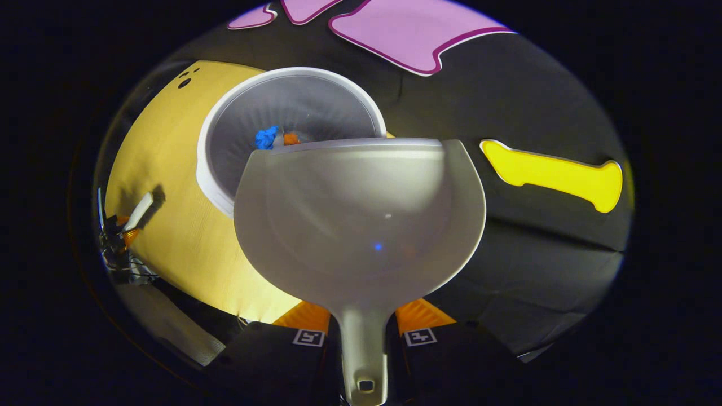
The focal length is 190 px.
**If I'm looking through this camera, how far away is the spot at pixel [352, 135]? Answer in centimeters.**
23.7

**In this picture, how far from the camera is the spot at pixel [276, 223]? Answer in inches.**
6.1

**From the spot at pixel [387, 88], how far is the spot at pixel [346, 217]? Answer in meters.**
0.219

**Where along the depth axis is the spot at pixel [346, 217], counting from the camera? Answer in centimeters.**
16.9

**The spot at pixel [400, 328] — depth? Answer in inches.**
3.0

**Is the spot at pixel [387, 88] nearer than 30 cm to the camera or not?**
yep

